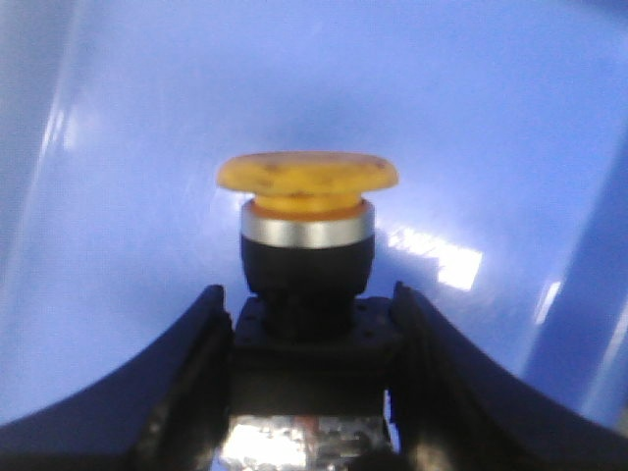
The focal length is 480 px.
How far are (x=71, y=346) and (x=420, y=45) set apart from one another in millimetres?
191

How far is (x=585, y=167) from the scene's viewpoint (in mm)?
196

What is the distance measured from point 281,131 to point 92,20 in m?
0.084

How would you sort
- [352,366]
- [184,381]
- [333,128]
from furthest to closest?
1. [333,128]
2. [352,366]
3. [184,381]

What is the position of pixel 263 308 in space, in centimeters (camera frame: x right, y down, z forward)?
(-1.2, 2.2, 11.0)

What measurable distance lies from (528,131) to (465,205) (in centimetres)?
3.9

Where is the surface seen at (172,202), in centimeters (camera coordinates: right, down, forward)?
(-5.9, -0.5, 20.0)

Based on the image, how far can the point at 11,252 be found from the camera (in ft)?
0.659

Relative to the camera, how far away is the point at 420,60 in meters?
0.196

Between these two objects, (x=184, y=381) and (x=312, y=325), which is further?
(x=312, y=325)

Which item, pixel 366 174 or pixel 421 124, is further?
pixel 421 124

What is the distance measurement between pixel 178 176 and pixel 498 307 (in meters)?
0.146

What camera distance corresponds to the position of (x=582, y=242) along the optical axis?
195 mm

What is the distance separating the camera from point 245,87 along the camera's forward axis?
0.196 meters

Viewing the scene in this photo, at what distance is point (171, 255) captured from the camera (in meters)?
0.201

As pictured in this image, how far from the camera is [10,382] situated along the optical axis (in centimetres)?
20.8

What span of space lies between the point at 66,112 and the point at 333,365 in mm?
161

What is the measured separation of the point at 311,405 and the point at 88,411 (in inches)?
1.81

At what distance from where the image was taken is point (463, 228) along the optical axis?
8.09 inches

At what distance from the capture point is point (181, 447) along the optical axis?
78mm

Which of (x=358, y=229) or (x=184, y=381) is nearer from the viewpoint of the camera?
(x=184, y=381)

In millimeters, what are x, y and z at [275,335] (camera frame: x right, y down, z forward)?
(-9, 26, 105)

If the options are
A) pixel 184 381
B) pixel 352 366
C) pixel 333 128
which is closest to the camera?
pixel 184 381
